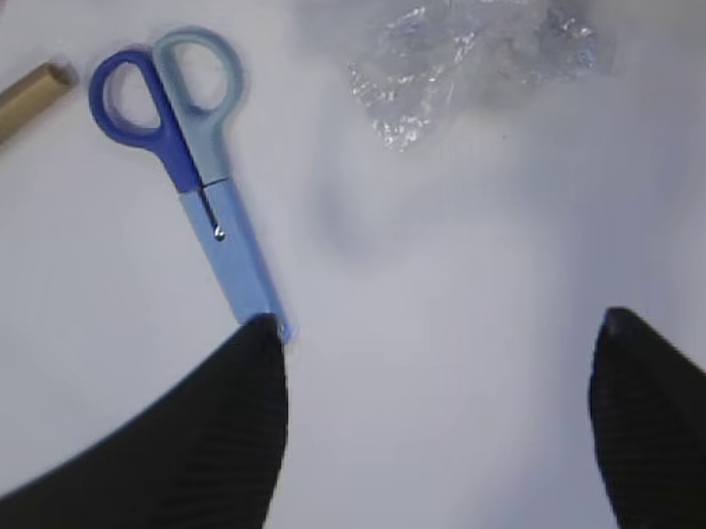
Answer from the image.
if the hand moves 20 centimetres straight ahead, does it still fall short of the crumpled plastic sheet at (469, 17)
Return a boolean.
false
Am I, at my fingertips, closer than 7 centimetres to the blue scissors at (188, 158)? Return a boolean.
false
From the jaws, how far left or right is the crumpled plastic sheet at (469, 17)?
Estimate: 1.5 centimetres right.
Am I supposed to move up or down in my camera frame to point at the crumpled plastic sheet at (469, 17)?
Head up to aim at the crumpled plastic sheet at (469, 17).
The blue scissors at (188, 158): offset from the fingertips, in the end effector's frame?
The TCP reaches the blue scissors at (188, 158) after a tool-frame translation of 8.8 centimetres left, 2.1 centimetres down and 13.5 centimetres forward.
